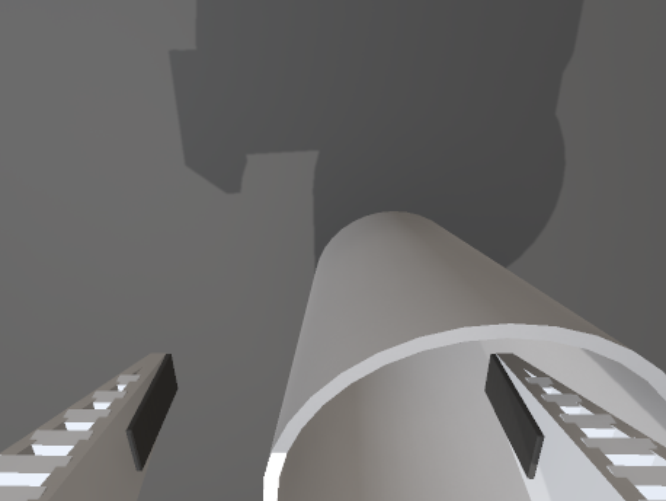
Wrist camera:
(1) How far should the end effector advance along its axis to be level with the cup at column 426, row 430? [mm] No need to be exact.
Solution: 27 millimeters
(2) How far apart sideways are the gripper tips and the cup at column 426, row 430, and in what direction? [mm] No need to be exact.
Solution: 36 millimeters right
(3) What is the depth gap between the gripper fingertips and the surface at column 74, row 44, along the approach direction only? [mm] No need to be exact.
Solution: 69 millimeters
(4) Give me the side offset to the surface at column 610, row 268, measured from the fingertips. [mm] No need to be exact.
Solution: 119 millimeters right
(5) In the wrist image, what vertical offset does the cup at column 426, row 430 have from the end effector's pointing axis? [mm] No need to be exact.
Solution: 49 millimeters down
